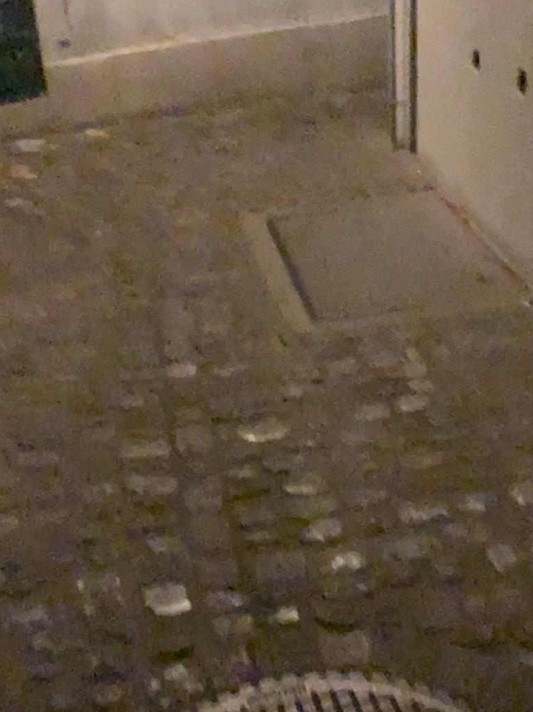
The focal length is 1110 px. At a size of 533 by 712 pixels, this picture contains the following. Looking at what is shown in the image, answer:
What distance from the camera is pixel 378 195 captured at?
3.97 metres

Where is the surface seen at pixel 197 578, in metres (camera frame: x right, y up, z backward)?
(-0.13, -0.42, -2.10)

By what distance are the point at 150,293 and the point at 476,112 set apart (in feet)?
3.91

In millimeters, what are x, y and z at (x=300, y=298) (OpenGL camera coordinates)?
(99, 165, -3220)

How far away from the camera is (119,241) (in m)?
3.75

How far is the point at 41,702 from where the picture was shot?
1809 millimetres

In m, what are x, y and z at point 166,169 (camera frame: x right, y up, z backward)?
(-0.40, 0.75, -4.47)

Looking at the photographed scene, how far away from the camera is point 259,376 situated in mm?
2804

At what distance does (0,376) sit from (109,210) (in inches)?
52.6

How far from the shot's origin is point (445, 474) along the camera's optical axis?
2.33 m

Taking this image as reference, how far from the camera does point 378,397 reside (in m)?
2.66

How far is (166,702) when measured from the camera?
181cm

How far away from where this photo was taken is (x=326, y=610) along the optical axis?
199 cm

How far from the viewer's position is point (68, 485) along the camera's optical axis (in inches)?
94.3
